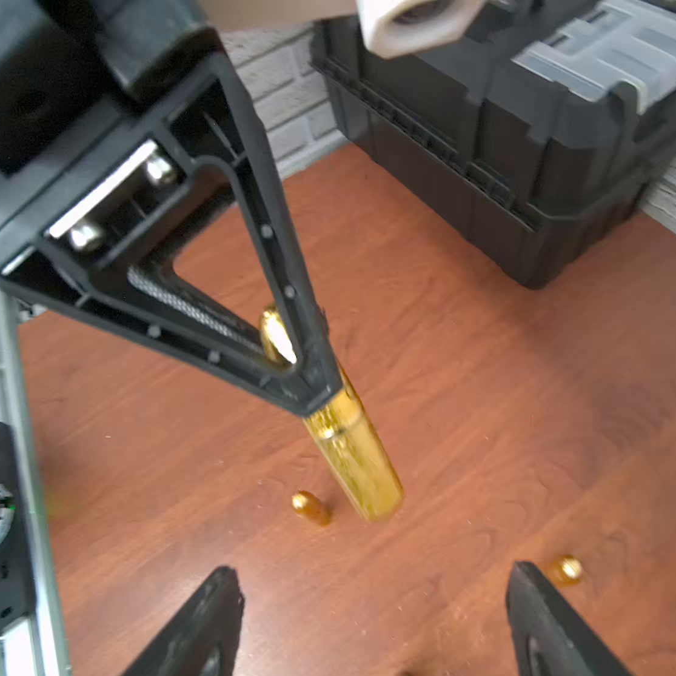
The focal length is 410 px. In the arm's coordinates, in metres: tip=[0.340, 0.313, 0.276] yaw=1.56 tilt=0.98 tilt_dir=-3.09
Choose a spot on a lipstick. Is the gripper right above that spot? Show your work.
Lipstick: pixel (351, 450)
Spot straight below the gripper: (411, 600)
Error right in the image: about -0.011 m
Error up in the image: about 0.038 m
Image right, in the arm's axes = (cos(yaw), sin(yaw)) = (cos(1.56), sin(1.56)) = (0.011, 1.000)
Image up, in the arm's axes = (-sin(yaw), cos(yaw)) = (-1.000, 0.011)
Move = error right * image right + error up * image up = -0.011 * (0.011, 1.000) + 0.038 * (-1.000, 0.011) = (-0.038, -0.011) m
Target = tip + move = (0.340, 0.313) + (-0.038, -0.011) = (0.302, 0.302) m
Length of the move = sqrt((-0.038)^2 + (-0.011)^2) = 0.040 m
Lined up (within 0.02 m)? 0.040 >= 0.02, so no
